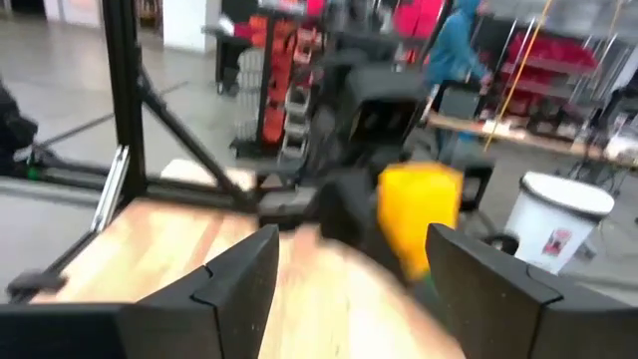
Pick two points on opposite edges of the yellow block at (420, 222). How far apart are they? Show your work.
Physical span ≈ 7.1 cm
Opposite edges: (420, 163), (420, 276)
Span in the image = 276 - 163 = 113 px
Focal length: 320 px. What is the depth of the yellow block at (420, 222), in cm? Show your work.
Distance = focal length · physical span / span in the image = 320 · 7.1 / 113 = 20.1 cm
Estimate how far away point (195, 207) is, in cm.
64.7
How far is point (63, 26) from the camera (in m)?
5.284
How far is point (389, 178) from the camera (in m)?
0.202
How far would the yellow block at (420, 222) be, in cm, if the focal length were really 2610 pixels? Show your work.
Distance = focal length · physical span / span in the image = 2610 · 7.1 / 113 = 164.0 cm
